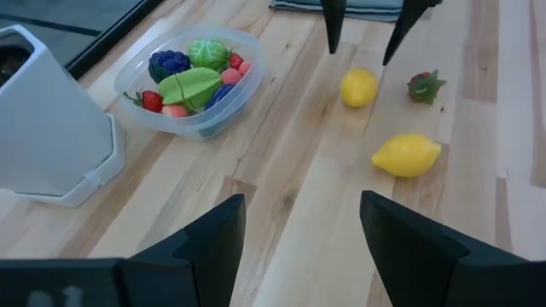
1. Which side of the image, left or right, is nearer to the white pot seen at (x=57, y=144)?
left
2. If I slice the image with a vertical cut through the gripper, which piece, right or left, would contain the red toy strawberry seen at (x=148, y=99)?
left
